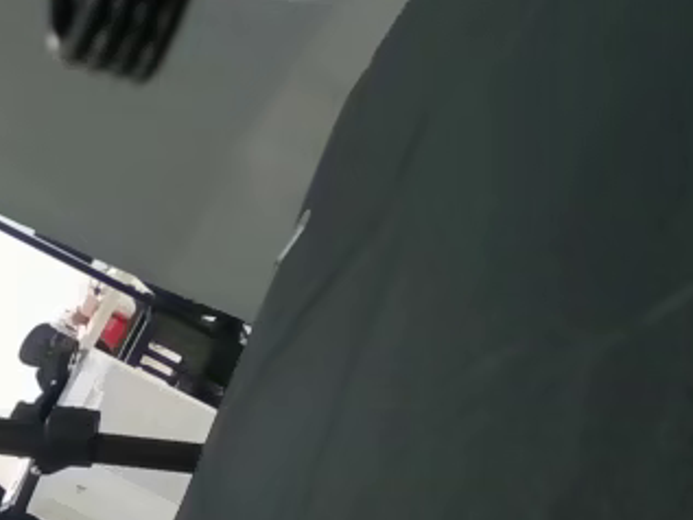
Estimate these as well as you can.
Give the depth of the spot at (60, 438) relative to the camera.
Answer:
0.769 m
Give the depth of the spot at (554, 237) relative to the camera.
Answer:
0.356 m
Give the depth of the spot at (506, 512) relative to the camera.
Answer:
0.289 m
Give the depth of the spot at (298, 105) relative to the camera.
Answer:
1.881 m
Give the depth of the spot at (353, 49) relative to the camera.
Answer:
1.786 m
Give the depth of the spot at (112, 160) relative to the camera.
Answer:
2.034 m
